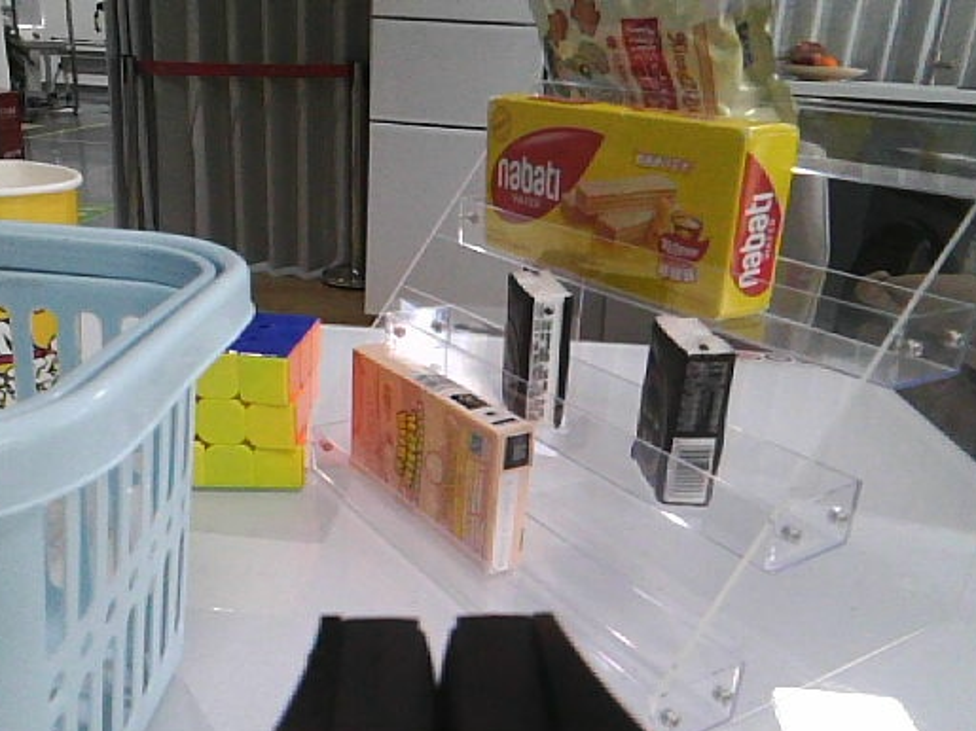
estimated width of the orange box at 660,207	88 millimeters
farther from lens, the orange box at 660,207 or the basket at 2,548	The orange box
